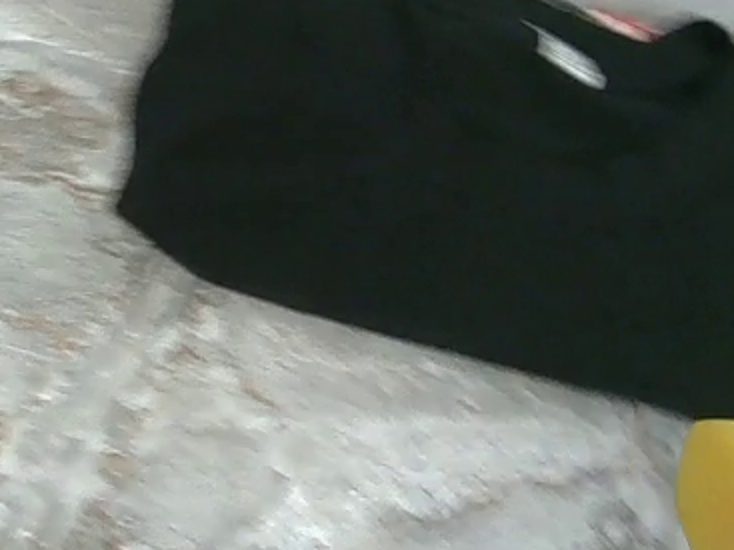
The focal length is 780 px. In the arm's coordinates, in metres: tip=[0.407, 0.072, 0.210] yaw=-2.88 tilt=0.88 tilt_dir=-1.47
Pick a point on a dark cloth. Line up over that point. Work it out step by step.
Dark cloth: pixel (373, 149)
Spot straight below the gripper: (185, 506)
Offset right in the picture ≈ 0.064 m
Offset up in the picture ≈ 0.123 m
Picture right, in the arm's axes = (cos(yaw), sin(yaw)) = (cos(-2.88), sin(-2.88)) = (-0.966, -0.259)
Picture up, in the arm's axes = (-sin(yaw), cos(yaw)) = (0.259, -0.966)
Move = offset right × picture right + offset up × picture up = 0.064 × (-0.966, -0.259) + 0.123 × (0.259, -0.966) = (-0.030, -0.135) m
Goal = tip + move = (0.407, 0.072) + (-0.030, -0.135) = (0.377, -0.063) m
Distance to move = √((-0.030)² + (-0.135)²) = 0.138 m
Already lined up (within 0.02 m)? 0.138 ≥ 0.02, so no
